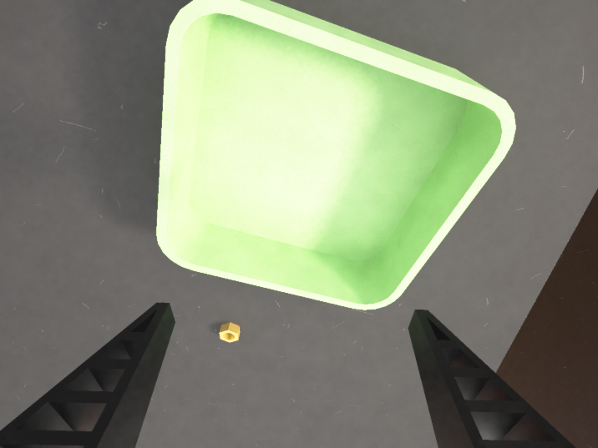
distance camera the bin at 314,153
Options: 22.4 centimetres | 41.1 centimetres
22.4 centimetres
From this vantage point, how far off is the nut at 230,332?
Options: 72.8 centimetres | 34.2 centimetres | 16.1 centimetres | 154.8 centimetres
34.2 centimetres
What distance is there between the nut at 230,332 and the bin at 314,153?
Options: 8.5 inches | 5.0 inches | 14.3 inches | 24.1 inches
8.5 inches
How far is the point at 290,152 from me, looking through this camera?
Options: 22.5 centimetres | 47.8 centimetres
22.5 centimetres
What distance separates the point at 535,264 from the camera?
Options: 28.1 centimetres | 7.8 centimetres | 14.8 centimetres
28.1 centimetres
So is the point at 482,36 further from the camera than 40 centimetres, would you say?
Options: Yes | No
No
